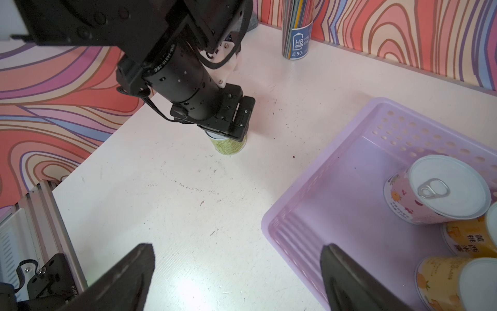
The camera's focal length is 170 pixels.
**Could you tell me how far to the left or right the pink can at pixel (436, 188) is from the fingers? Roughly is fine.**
24 cm to the right

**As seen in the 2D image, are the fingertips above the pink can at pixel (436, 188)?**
no

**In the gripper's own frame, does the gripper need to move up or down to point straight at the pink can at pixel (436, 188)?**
down

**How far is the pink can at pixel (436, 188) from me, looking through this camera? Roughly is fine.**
22 cm

